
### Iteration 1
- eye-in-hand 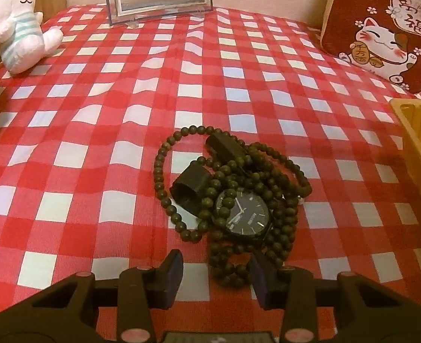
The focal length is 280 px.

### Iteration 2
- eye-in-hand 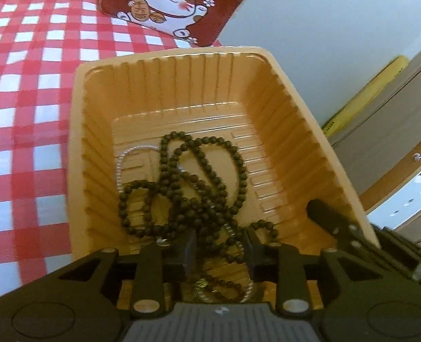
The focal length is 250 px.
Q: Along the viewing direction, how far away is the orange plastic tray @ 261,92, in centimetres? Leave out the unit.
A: 27.9
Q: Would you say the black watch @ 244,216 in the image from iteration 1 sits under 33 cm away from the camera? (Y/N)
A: Y
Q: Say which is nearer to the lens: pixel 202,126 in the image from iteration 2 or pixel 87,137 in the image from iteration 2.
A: pixel 87,137 in the image from iteration 2
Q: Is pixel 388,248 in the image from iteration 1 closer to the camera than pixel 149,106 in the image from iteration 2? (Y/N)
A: Y
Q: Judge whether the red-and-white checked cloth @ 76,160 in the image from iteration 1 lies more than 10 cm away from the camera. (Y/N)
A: Y
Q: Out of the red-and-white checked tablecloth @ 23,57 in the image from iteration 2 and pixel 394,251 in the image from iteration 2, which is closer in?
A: pixel 394,251 in the image from iteration 2
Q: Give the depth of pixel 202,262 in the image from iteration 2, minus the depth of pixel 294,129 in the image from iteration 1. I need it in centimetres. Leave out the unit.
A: -8.0
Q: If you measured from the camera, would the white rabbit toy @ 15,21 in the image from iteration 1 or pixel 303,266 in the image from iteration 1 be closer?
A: pixel 303,266 in the image from iteration 1
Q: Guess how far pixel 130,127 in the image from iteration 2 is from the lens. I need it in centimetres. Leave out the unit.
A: 27.0
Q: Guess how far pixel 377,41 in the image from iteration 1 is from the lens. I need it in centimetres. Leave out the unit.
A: 40.9
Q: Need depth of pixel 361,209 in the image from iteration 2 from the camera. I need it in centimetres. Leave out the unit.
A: 18.4
